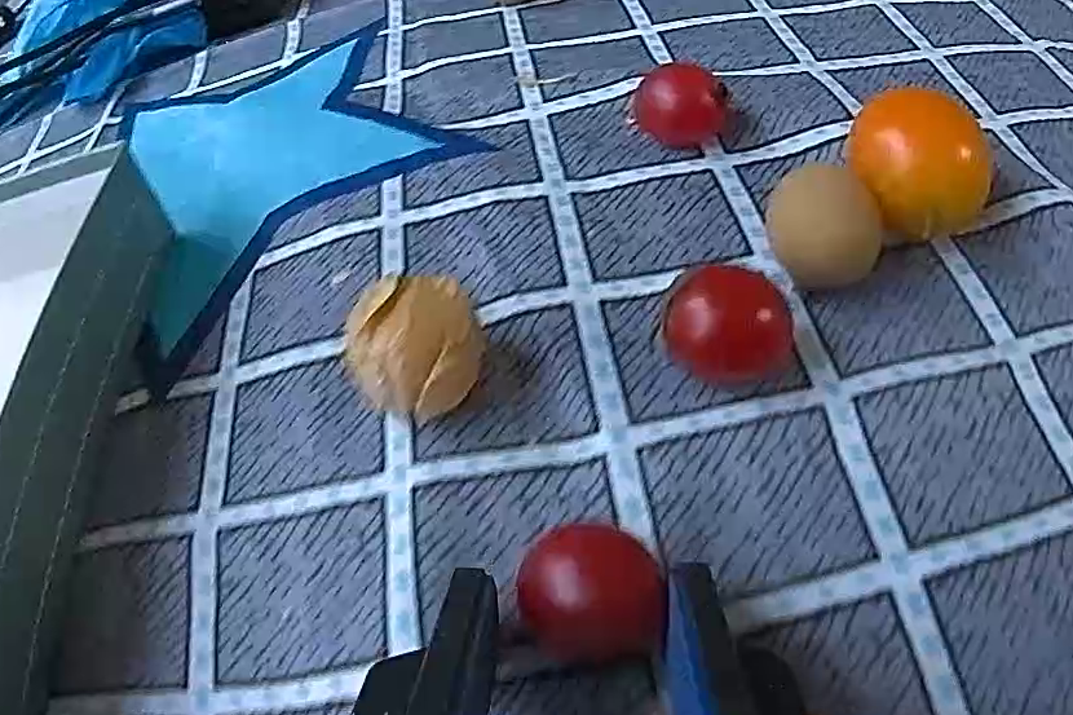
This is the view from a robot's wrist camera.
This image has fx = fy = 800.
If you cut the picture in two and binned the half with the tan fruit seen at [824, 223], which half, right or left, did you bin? right
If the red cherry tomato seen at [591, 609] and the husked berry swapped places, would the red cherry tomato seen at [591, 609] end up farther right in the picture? no
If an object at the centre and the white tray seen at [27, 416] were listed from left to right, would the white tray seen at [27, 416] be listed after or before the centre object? before
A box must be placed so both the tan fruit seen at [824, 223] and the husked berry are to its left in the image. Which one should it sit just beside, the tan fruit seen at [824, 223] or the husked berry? the tan fruit
